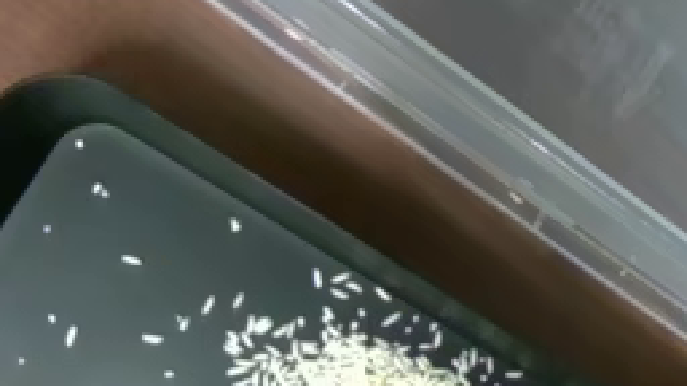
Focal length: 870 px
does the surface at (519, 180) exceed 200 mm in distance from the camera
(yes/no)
Yes
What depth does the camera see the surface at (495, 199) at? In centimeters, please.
Around 31.2 cm.
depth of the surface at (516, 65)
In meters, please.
0.311 m from the camera.
